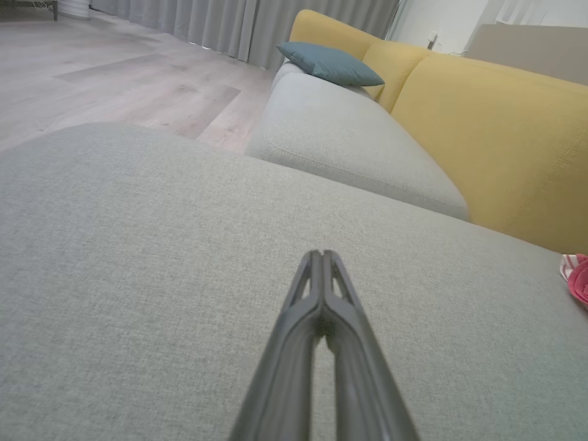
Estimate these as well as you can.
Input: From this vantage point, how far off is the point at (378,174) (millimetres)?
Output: Roughly 663 millimeters.
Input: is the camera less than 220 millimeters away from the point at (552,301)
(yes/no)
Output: No.
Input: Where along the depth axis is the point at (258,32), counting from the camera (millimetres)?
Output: Roughly 3387 millimeters.
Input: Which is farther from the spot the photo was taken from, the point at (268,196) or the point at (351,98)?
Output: The point at (351,98).
